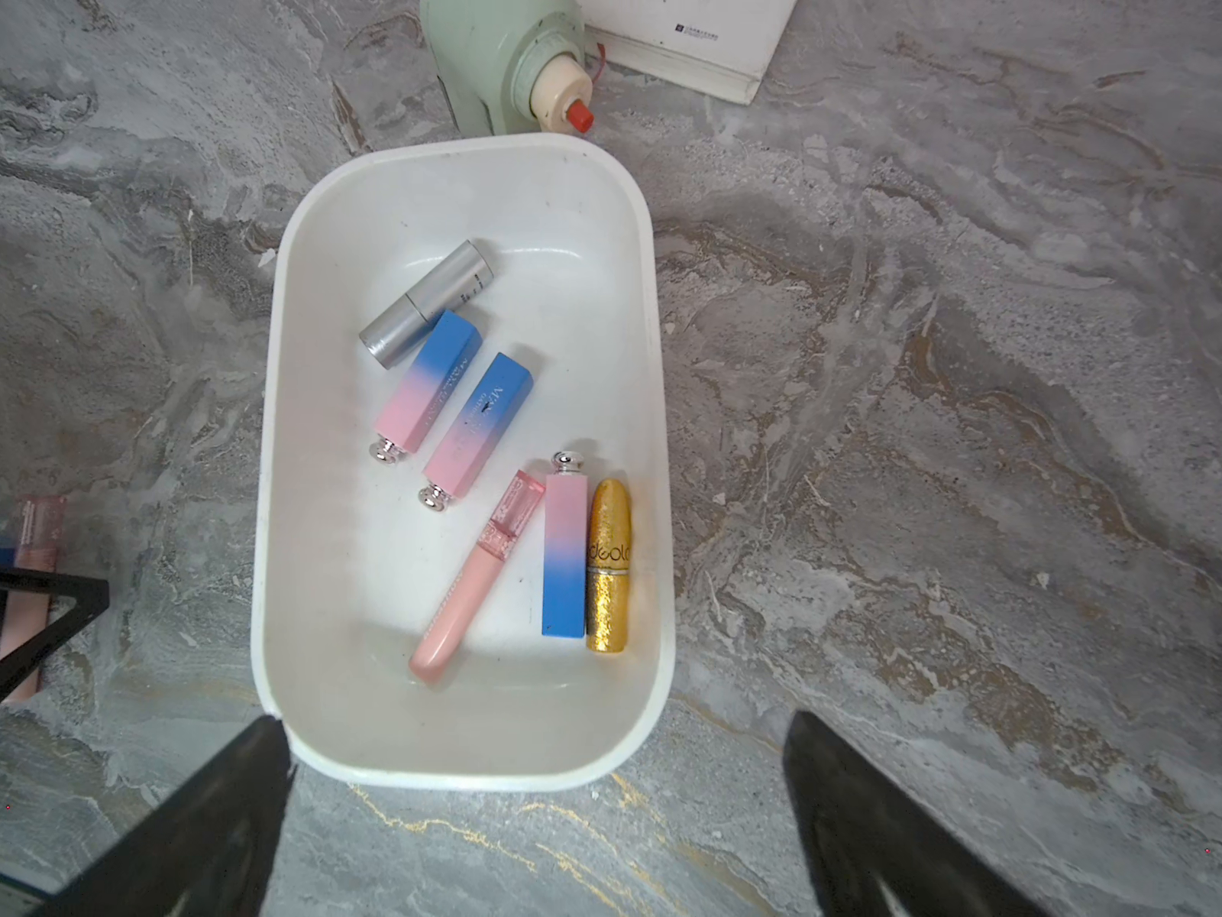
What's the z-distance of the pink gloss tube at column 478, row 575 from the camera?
Around 25 centimeters.
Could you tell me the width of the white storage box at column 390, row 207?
About 17 centimeters, judging by the image.
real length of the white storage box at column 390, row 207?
Estimated 25 centimeters.
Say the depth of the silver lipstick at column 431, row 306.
27 centimeters, roughly.
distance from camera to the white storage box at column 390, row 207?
The camera is 26 centimeters from the white storage box at column 390, row 207.
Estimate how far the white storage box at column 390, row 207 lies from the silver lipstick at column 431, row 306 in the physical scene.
Roughly 5 centimeters in a straight line.
